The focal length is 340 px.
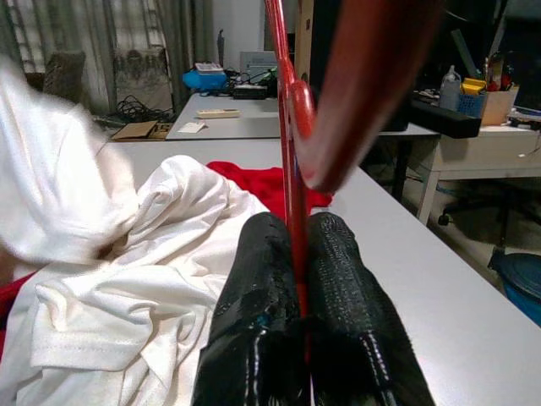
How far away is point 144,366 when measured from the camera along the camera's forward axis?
0.597 ft

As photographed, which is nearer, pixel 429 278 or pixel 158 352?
pixel 158 352

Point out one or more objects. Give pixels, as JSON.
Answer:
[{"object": "red hanger", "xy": [292, 126]}]

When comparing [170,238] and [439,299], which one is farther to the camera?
[439,299]

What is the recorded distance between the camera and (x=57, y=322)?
194 mm

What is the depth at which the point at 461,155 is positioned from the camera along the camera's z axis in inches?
37.28

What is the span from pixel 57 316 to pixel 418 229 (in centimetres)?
40.4

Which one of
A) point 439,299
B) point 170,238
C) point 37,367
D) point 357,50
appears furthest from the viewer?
point 439,299

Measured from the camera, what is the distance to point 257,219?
0.09 meters

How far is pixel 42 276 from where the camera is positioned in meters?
0.22

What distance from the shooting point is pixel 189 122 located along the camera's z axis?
1.01 meters

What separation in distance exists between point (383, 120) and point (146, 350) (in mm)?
184

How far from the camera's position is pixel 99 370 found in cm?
17.7

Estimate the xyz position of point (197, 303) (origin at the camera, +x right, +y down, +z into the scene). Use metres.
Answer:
(-0.043, 0.063, 0.205)

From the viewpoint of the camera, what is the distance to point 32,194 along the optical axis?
0.22 metres

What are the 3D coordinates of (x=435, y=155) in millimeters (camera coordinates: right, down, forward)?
(463, -119, 946)

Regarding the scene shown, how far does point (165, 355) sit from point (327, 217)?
14.6 cm

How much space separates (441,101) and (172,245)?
991 mm
